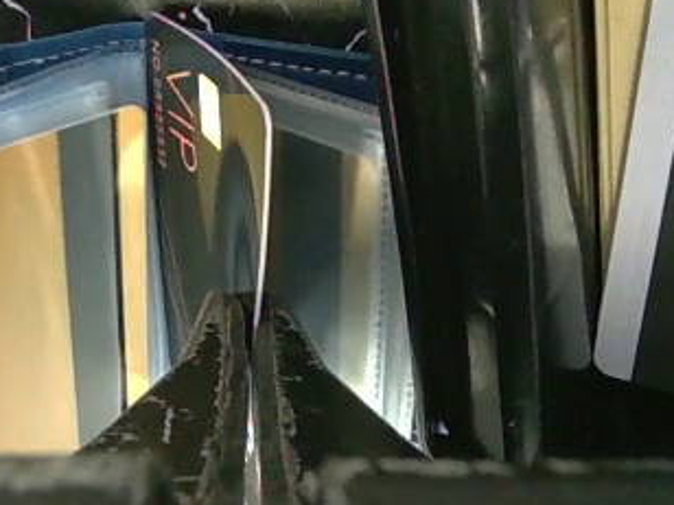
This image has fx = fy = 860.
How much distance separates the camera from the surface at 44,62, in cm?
14.5 cm.
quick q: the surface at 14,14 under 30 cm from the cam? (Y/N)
Y.
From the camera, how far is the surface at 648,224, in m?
0.117 m.
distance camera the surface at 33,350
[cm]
16.0 cm.
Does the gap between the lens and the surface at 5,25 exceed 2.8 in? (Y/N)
Y.
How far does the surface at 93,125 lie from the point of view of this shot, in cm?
15.1 cm.
